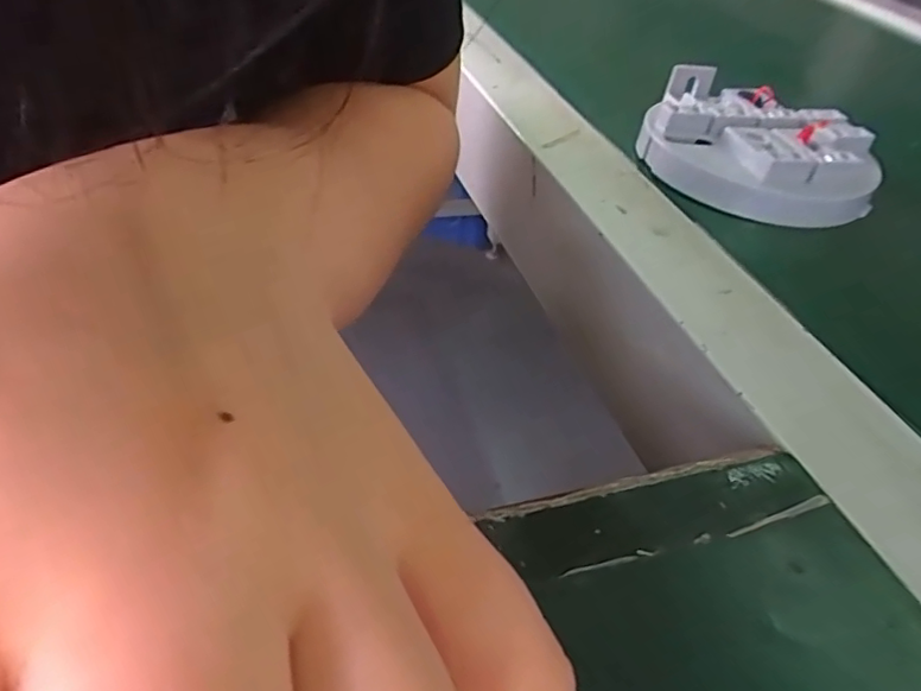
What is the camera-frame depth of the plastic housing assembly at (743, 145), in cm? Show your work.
Edge pixels: (645, 112), (874, 191)
Real size parallel to the image plane ≈ 11.0 cm
Apparent size = sqrt((874 - 645)^2 + (191 - 112)^2) = 242 px
Focal length ≈ 660 px
Distance from the camera = focal length * real size / apparent size = 660 * 11.0 / 242 = 30.0 cm
